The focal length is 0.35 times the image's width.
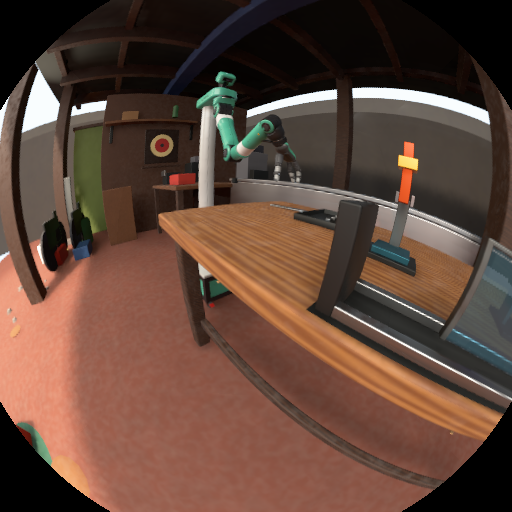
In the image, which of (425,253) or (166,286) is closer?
(425,253)

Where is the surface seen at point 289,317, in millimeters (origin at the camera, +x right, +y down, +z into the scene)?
(42, 76, 208)

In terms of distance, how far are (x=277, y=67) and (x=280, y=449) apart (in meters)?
4.978

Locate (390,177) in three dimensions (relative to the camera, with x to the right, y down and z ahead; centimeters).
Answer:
(317.6, -185.4, 305.2)

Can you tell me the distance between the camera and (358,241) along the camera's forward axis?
0.513 feet

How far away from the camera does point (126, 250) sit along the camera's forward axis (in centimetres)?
210.4

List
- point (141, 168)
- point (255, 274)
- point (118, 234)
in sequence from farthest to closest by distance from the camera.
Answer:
point (141, 168)
point (118, 234)
point (255, 274)

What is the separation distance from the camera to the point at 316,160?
14.486ft

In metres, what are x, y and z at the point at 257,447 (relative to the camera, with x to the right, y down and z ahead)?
(0.006, 0.814, 0.435)

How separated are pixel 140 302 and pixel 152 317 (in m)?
0.239

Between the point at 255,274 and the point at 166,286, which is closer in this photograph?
the point at 255,274

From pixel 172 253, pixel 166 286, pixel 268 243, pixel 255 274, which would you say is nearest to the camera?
pixel 255 274

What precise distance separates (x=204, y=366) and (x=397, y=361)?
0.971 m

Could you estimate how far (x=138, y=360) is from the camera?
2.493ft

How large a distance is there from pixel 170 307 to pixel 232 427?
3.199 feet

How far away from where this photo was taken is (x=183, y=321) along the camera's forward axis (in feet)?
3.680

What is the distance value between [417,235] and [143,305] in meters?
1.995

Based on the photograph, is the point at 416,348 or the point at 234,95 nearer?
the point at 416,348

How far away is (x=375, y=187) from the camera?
11.246 feet

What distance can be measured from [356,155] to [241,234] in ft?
15.557

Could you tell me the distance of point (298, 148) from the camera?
4707 mm

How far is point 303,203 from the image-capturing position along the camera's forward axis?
1.325 m

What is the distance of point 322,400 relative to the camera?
647 mm
